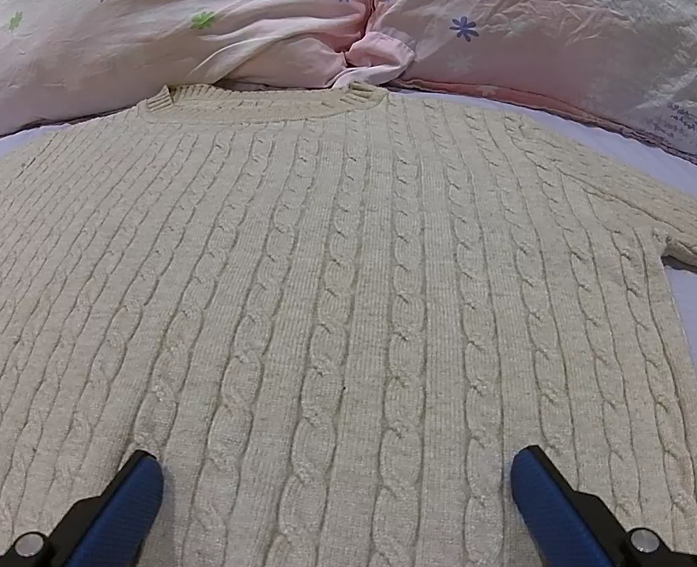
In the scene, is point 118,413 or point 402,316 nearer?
point 118,413

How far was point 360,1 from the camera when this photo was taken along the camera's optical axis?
35.4cm

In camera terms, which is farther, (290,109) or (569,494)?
(290,109)

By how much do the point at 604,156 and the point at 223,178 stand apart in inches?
10.58

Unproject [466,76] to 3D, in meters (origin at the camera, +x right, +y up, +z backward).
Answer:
(0.111, 0.200, -0.357)

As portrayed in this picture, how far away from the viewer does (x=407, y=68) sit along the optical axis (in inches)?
14.29

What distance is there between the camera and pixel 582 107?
353mm

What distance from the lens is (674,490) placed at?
96 mm

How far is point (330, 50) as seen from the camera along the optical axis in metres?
0.35

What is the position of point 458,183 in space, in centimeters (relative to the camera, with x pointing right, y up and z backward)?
(5.9, 5.5, -21.9)

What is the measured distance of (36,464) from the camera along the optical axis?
3.93 inches

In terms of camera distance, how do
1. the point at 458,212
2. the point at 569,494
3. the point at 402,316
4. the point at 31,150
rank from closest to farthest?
the point at 569,494 < the point at 402,316 < the point at 458,212 < the point at 31,150

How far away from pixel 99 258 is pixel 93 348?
56mm

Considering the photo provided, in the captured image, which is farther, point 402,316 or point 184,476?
point 402,316

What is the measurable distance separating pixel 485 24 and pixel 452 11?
32 mm

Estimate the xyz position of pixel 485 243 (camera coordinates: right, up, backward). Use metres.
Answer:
(0.061, 0.019, -0.182)

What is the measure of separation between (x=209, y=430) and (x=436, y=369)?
2.95 inches

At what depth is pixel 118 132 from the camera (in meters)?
0.29

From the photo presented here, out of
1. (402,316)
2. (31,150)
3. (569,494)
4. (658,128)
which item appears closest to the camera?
(569,494)

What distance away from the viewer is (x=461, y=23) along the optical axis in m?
0.32

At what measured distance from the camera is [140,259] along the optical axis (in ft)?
0.56

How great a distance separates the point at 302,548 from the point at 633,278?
0.18 metres

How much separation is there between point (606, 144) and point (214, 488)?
40.2 centimetres
